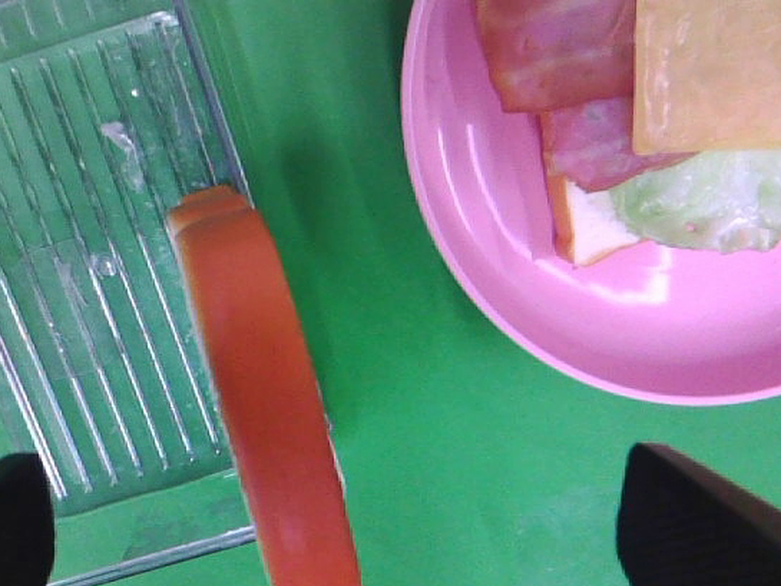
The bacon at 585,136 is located 6.5 in from the end effector's fingertips.
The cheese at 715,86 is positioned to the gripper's right.
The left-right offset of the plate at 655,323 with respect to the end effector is 4.8 in right.
